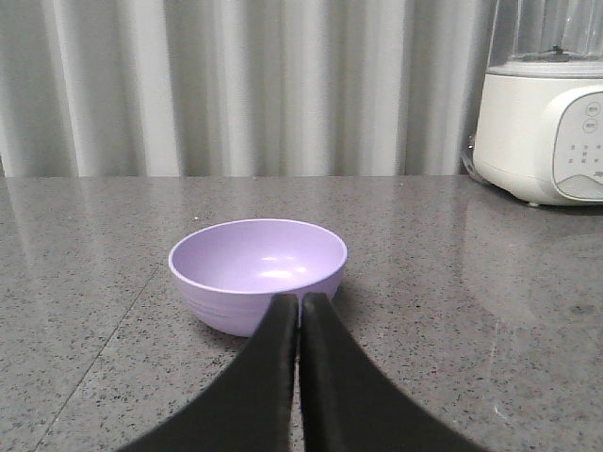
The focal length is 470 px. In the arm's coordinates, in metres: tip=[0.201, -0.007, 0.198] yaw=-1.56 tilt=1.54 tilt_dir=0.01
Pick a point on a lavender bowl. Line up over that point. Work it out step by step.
Lavender bowl: pixel (229, 267)
Going straight down, the gripper lands: below the picture
Offset right in the picture: about -0.059 m
Offset up in the picture: about 0.248 m
Picture right, in the arm's axes = (cos(yaw), sin(yaw)) = (cos(-1.56), sin(-1.56)) = (0.011, -1.000)
Picture up, in the arm's axes = (-sin(yaw), cos(yaw)) = (1.000, 0.011)
Move = offset right * picture right + offset up * picture up = -0.059 * (0.011, -1.000) + 0.248 * (1.000, 0.011) = (0.247, 0.062) m
Target = tip + move = (0.201, -0.007) + (0.247, 0.062) = (0.448, 0.055) m
Length of the move = sqrt(0.247^2 + 0.062^2) = 0.255 m
Already lined up (within 0.02 m)? 0.255 >= 0.02, so no
